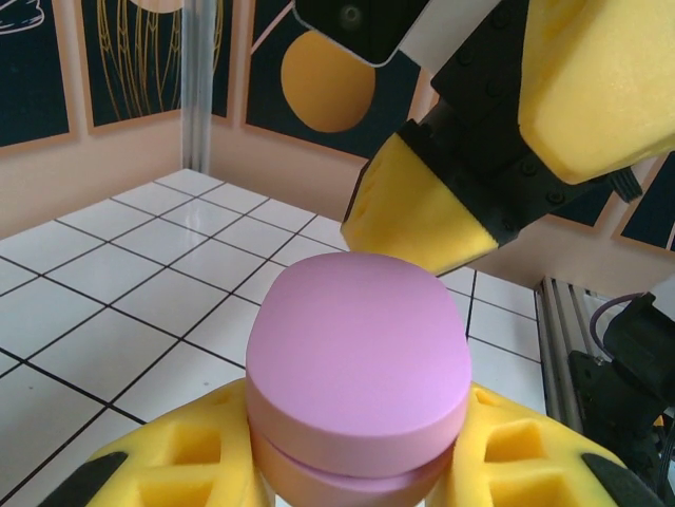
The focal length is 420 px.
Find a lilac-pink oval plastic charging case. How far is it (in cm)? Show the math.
Location: (359, 370)
Endpoints: (246, 353), (470, 378)
Size in the image = sqrt((470 - 246)^2 + (378 - 353)^2) = 225 px
Real size: about 3.6 cm
Distance from the camera = focal length * real size / size in the image = 420 * 3.6 / 225 = 6.7 cm
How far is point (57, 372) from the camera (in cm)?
38.7
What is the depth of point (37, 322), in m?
0.432
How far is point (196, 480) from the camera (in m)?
0.057
